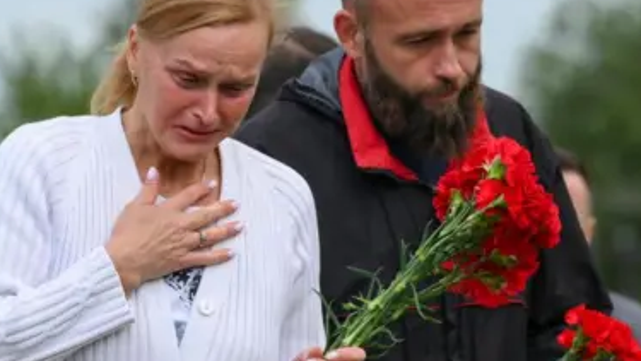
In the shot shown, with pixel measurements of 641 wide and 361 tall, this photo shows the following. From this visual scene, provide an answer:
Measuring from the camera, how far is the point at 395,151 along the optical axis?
31.0 ft

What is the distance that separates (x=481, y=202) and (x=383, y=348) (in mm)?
542

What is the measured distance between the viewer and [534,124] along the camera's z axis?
9901 millimetres

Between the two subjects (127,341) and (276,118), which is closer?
(127,341)

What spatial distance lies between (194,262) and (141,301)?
0.13 meters

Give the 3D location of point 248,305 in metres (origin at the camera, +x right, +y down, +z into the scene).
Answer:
(-0.12, 0.20, 7.86)

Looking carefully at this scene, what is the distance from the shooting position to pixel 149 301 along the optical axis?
303 inches

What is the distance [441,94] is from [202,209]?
1.32 meters

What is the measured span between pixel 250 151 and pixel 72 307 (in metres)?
0.99

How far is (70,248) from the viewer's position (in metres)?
7.75

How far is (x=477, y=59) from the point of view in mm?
9151

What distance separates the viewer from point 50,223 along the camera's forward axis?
7.74m

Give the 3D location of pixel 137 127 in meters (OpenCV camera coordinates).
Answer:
(-0.31, -0.09, 8.01)

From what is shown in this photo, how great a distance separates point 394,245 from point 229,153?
3.41 feet

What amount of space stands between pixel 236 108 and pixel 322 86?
6.06ft

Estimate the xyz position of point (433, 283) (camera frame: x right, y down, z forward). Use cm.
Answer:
(20, 18, 852)

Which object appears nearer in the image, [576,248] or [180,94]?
[180,94]

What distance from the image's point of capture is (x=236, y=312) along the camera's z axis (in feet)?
25.7

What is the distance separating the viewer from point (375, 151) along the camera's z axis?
30.7 feet

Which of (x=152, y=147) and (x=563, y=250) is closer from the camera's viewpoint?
(x=152, y=147)

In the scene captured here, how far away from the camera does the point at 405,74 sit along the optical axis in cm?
915
